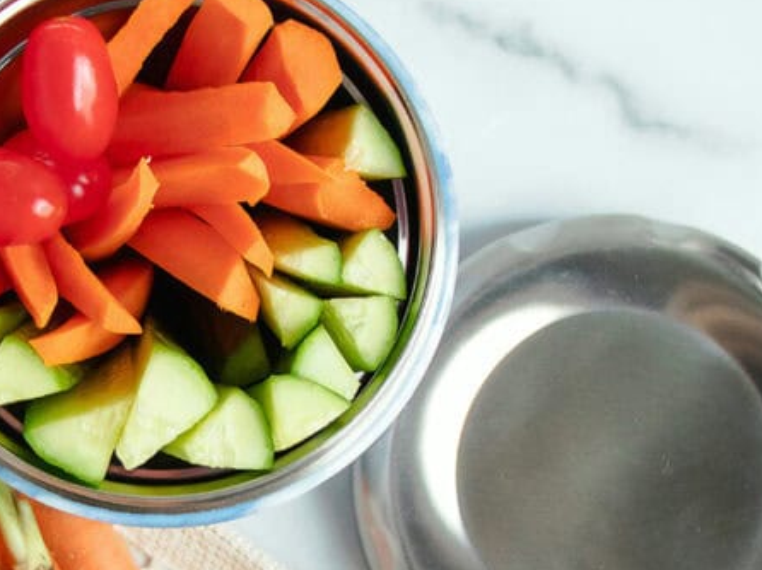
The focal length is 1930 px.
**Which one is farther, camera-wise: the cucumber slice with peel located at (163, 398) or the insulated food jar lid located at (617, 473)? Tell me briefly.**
The farther one is the insulated food jar lid.

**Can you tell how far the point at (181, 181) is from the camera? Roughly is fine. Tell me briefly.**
Depth: 30 cm.

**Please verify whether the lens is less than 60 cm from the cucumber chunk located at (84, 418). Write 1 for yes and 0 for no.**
1

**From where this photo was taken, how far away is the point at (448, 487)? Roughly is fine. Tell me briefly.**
I'd estimate 36 cm.

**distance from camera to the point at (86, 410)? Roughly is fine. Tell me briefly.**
About 30 cm.

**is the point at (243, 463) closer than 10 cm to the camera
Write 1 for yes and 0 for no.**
0

